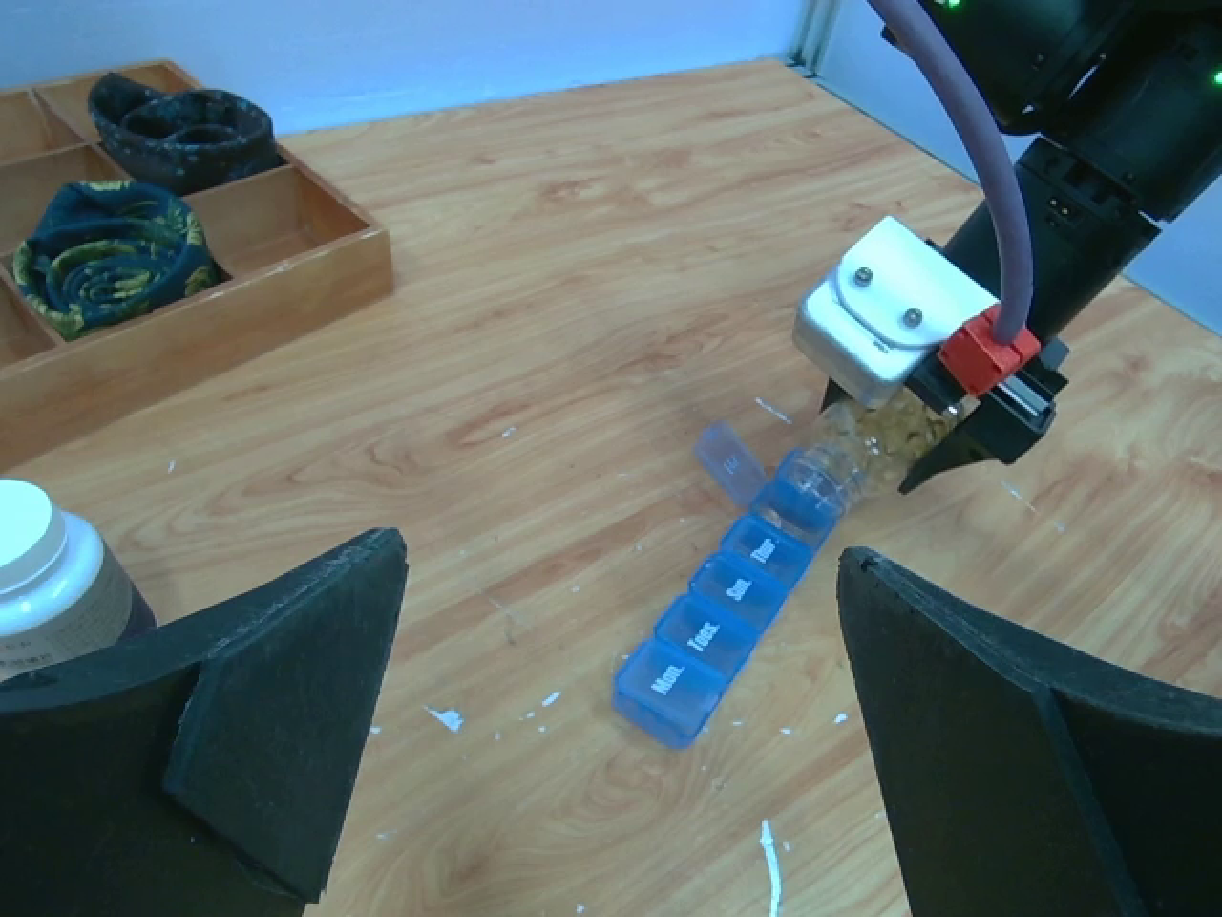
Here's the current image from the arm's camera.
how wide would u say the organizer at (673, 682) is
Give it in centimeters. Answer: It measures about 3.9 cm.
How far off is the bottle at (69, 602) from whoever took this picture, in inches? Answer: It's about 9.7 in away.
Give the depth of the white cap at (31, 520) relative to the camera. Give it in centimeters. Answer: That's 23.7 cm.
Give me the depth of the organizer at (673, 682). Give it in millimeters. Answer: 292 mm, roughly.
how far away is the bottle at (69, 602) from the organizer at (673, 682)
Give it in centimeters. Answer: I'd say 21.3 cm.
